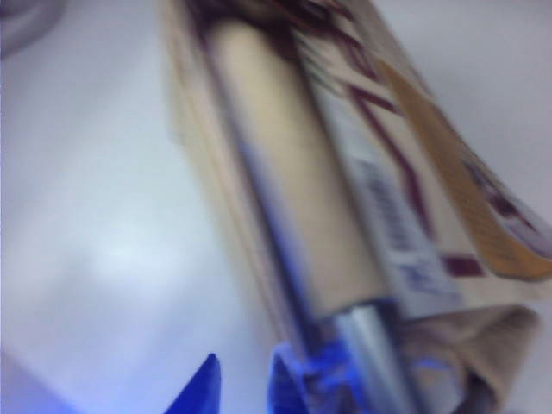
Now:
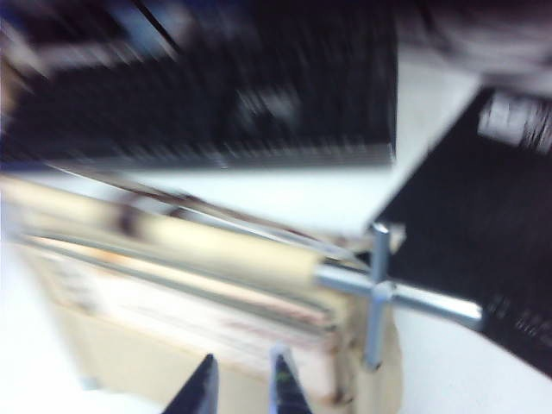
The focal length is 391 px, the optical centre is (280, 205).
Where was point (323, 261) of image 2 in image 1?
moved
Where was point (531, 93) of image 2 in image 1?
out of view
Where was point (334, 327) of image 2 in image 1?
moved
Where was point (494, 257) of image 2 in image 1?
out of view
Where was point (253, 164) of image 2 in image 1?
out of view
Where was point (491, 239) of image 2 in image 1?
out of view
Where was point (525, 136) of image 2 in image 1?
out of view
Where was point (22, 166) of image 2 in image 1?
out of view
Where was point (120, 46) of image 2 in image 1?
out of view
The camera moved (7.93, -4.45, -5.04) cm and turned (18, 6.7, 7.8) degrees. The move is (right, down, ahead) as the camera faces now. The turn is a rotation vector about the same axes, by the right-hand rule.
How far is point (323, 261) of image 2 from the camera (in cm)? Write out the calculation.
Same point in image 1: it moved, so can't triangulate
Depth ≈ 12.8 cm
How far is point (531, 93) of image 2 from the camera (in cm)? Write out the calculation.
Same point in image 1: out of view, so can't triangulate
Depth ≈ 32.8 cm
